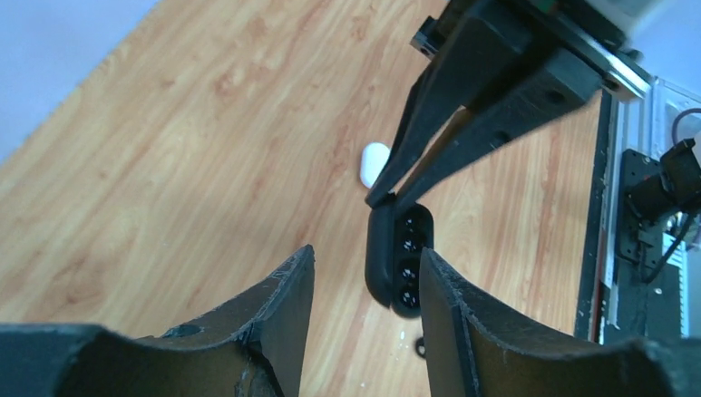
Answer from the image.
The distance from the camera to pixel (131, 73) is 21 in.
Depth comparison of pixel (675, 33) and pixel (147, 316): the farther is pixel (675, 33).
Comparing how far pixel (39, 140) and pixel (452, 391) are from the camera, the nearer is pixel (452, 391).
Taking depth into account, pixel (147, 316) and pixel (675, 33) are 36 in apart.
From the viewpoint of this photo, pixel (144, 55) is 22 in away.
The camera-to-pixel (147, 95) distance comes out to 21 in.
